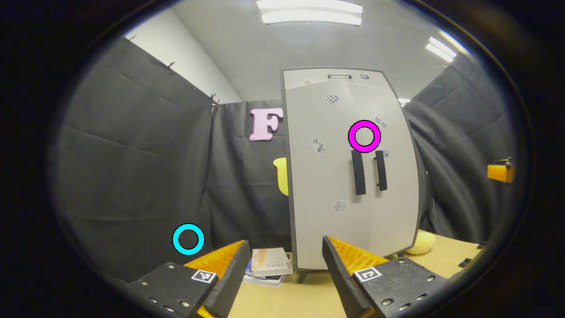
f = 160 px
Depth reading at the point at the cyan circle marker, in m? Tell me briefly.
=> Maybe 0.654 metres.
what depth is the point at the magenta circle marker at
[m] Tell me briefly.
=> Approximately 0.467 metres.
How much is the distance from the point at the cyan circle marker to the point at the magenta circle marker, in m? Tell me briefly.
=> Looks like 1.052 metres.
